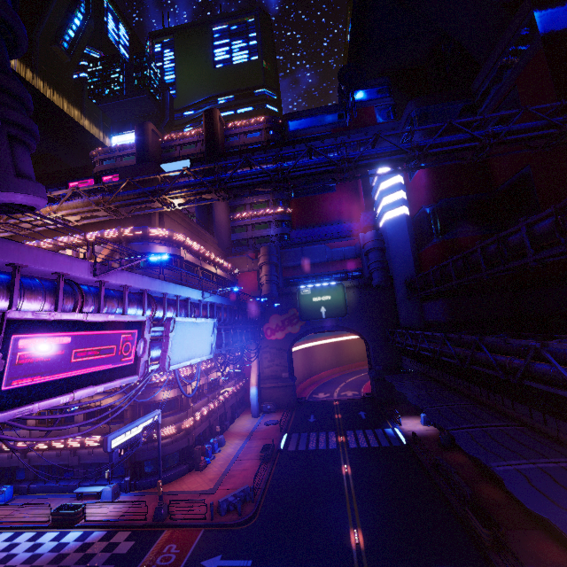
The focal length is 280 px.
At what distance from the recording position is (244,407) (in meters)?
45.1

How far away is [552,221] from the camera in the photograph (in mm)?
15344

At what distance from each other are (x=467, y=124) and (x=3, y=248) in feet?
155

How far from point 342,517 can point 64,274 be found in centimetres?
2117

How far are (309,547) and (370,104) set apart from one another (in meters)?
65.2

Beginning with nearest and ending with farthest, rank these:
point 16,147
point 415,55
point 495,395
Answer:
point 16,147
point 495,395
point 415,55

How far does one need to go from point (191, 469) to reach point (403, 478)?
731 inches

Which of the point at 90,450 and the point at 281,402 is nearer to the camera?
the point at 90,450

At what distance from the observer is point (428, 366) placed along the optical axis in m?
30.8

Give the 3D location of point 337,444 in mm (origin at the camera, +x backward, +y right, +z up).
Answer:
(-29609, 5598, -16794)

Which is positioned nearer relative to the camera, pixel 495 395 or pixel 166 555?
pixel 166 555

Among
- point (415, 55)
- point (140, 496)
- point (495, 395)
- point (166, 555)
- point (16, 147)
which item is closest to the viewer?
point (16, 147)

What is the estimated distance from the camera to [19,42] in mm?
9461

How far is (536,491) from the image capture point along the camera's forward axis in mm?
10227

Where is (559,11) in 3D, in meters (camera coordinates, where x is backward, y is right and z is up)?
(-26.34, 25.64, 25.23)

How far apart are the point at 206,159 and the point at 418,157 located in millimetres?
44441

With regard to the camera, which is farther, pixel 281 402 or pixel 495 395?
pixel 281 402

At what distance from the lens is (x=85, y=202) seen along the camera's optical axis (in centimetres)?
2381

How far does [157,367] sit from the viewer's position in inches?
651

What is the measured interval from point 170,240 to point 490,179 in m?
38.7

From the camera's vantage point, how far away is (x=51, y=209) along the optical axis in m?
24.2

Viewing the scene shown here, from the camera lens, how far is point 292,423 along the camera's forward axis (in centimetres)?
3716

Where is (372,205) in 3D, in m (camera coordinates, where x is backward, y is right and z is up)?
(-52.28, 16.42, 14.46)
